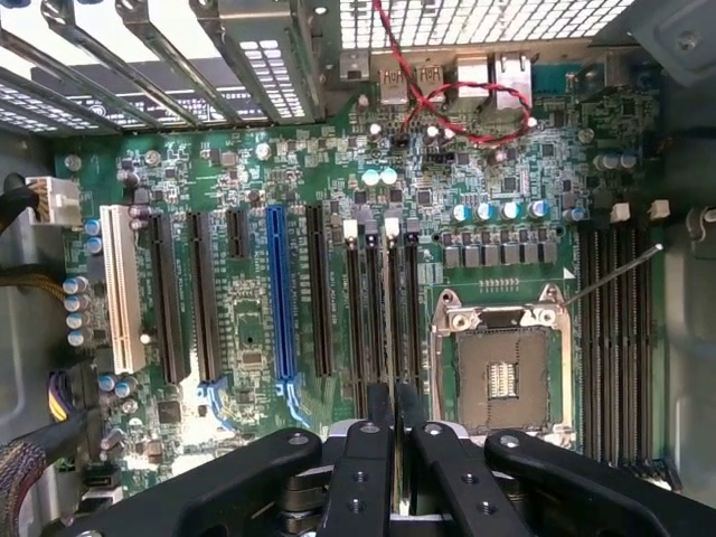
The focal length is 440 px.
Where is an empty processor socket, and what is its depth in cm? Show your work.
Position in the image: (503, 375)
Endpoints: (459, 382), (548, 380)
Size in pixels = √((548 - 459)² + (382 - 380)²) = 89 px
Real size ≈ 4.9 cm
Distance from the camera = focal length · real size / size in pixels = 440 · 4.9 / 89 = 24.2 cm
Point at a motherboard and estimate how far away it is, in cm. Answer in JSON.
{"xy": [252, 201], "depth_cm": 23.5}
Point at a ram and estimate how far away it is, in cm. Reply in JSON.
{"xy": [389, 333], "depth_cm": 23.7}
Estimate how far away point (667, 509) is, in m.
0.07
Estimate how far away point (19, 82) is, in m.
0.16
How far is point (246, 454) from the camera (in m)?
0.10
